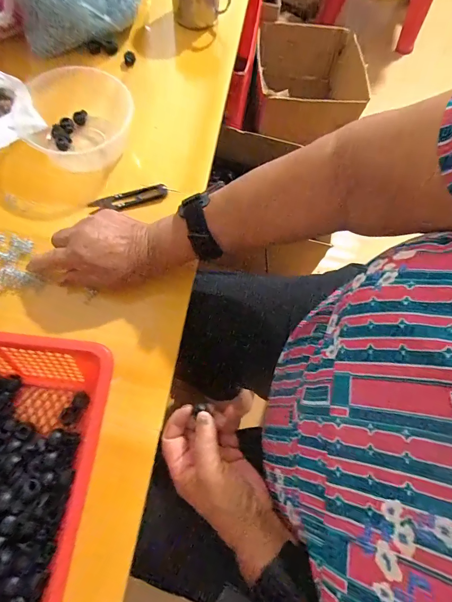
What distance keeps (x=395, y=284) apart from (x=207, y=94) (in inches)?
24.31

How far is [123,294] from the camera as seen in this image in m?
0.387

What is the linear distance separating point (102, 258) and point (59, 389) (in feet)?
0.480

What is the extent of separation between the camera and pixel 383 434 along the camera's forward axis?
196 millimetres

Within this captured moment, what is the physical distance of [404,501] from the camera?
17.6cm

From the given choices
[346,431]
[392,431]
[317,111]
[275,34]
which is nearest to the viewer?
[392,431]

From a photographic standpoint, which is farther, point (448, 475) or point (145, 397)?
point (145, 397)

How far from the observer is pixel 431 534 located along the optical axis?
16.0 cm

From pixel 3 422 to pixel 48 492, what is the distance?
3.26 inches

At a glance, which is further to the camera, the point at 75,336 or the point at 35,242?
the point at 35,242

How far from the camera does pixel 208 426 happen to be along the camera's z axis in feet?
1.053

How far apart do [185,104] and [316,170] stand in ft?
1.612

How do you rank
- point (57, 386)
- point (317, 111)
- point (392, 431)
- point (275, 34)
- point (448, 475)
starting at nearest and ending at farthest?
point (448, 475) < point (392, 431) < point (57, 386) < point (317, 111) < point (275, 34)

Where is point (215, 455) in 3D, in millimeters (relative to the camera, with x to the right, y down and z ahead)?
(-10, 143, 306)

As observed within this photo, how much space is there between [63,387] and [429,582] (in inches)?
13.17

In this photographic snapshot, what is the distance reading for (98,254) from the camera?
13.60 inches

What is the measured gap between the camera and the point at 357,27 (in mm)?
1477

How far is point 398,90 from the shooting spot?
1504 millimetres

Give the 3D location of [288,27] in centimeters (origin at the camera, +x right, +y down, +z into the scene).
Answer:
(18.4, -81.0, 98.2)

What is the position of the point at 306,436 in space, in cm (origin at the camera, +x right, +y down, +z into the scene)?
(6.5, 11.0, 26.8)

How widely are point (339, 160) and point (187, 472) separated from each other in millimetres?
315

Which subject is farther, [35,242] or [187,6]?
[187,6]

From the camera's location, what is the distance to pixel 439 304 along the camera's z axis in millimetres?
188
